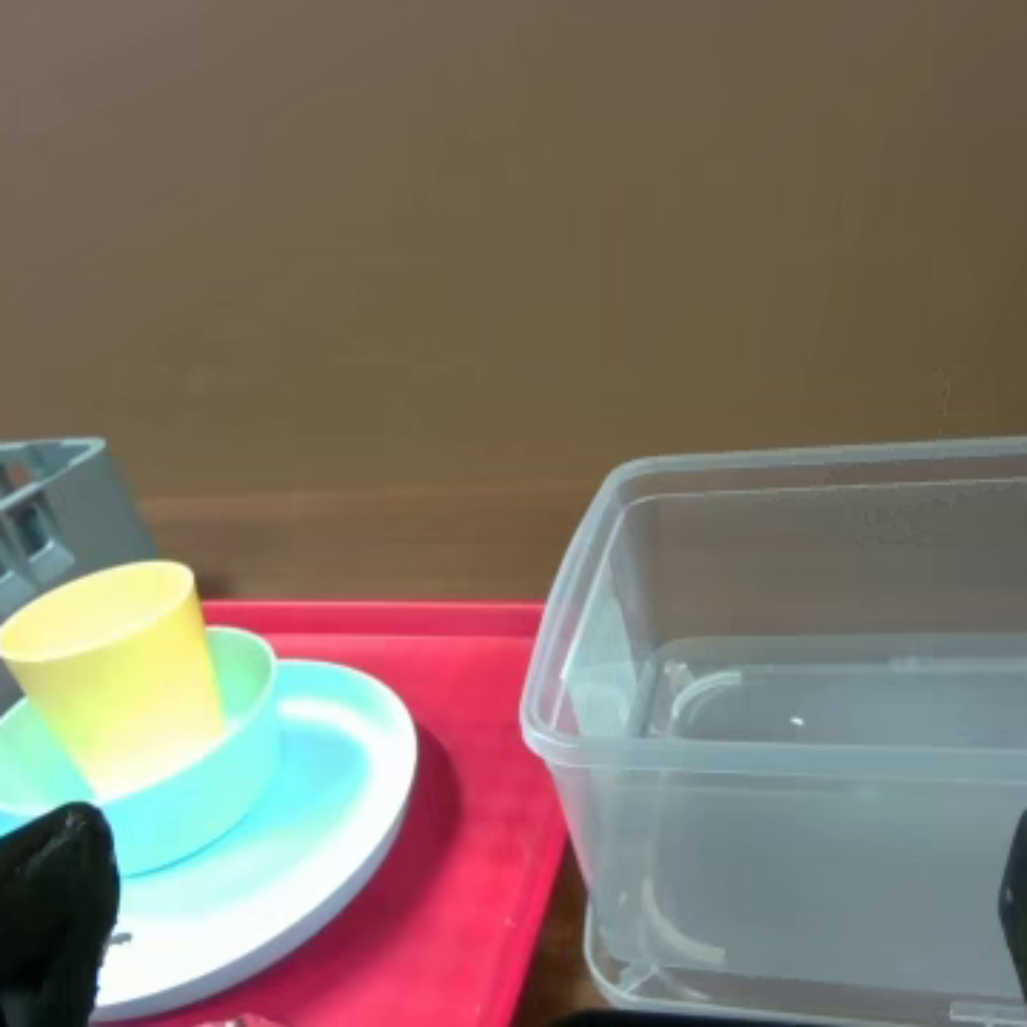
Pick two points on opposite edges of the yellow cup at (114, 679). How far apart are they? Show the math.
Physical size ~ 6.3 cm
Opposite edges: (44, 715), (203, 636)
Size in the image = sqrt((203 - 44)**2 + (715 - 636)**2) = 178 px
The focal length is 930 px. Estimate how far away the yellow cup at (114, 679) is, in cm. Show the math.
Depth = focal length * physical size / size in the image = 930 * 6.3 / 178 = 32.9 cm
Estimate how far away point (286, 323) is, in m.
0.637
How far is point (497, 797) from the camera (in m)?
0.363
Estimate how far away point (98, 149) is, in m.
0.609
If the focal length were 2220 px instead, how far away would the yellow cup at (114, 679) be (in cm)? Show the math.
Depth = focal length * physical size / size in the image = 2220 * 6.3 / 178 = 78.6 cm
